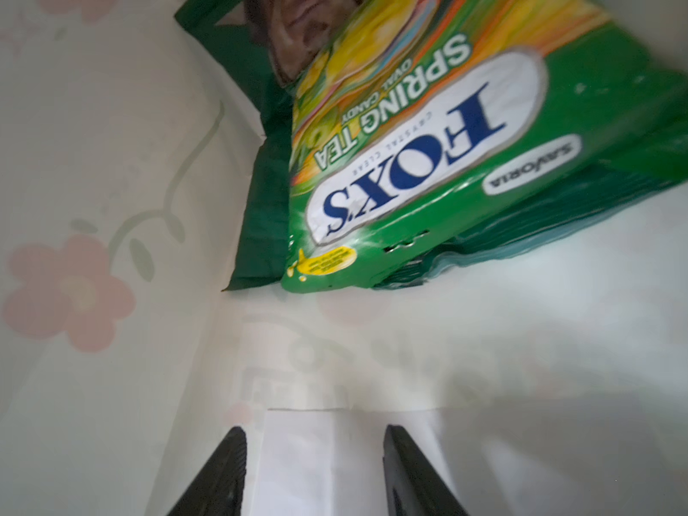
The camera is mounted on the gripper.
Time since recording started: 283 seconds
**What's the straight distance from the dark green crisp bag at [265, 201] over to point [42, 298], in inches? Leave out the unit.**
4.8

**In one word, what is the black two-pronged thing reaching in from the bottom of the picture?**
Gripper

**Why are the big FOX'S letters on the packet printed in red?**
The FOX'S letters are actually dark blue, not red.

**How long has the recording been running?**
283 seconds

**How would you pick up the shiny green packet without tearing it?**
Pinch its edge gently

